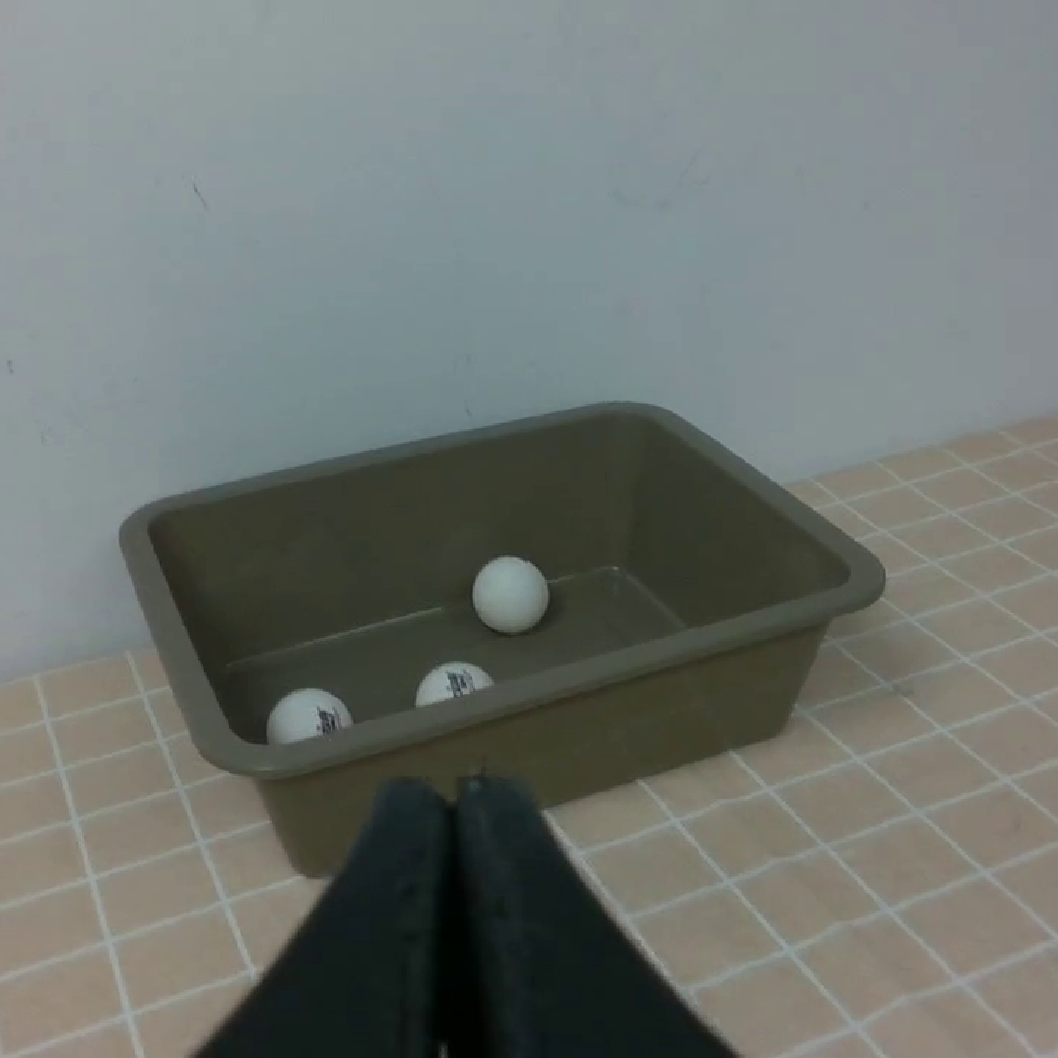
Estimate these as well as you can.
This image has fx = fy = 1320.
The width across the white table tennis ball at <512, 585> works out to 41 mm.
